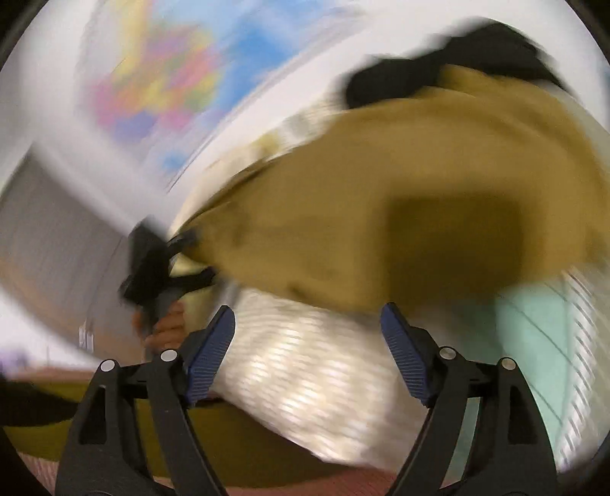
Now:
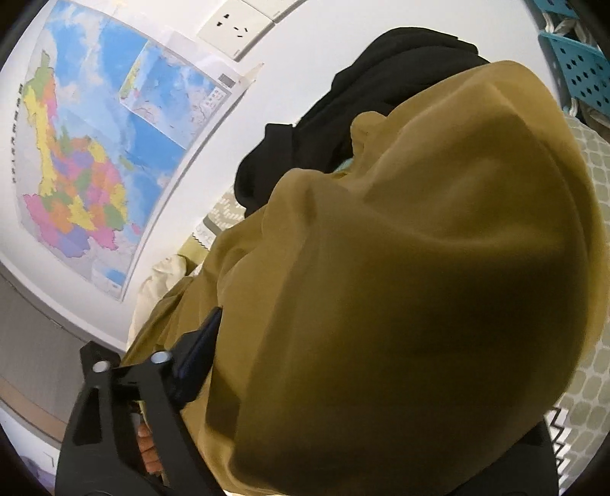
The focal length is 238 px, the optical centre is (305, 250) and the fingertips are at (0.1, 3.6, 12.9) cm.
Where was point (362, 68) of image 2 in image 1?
[469, 39]
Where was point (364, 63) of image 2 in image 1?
[472, 37]
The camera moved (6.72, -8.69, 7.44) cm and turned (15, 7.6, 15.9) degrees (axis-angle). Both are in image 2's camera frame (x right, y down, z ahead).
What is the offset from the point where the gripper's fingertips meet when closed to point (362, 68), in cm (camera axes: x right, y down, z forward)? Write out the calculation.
Same point in image 1: (469, 39)
Lens distortion: too large to triangulate
Estimated depth ≈ 19.6 cm
Right of the camera ≈ 6.2 cm
Down from the camera ≈ -19.7 cm
From the fingertips = (right, down, depth) - fingertips = (6.2, -19.7, 19.6) - (0.1, 3.6, 12.9) = (6.1, -23.3, 6.7) cm
If I closed now, would that point be between the fingertips? no
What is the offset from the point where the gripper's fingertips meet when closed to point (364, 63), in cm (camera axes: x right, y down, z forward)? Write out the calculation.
Same point in image 1: (472, 37)
Lens distortion: too large to triangulate
Estimated depth ≈ 19.4 cm
Right of the camera ≈ 6.5 cm
Down from the camera ≈ -20.4 cm
From the fingertips = (right, down, depth) - fingertips = (6.5, -20.4, 19.4) - (0.1, 3.6, 12.9) = (6.4, -24.0, 6.5) cm
If I closed now, would that point be between the fingertips? no
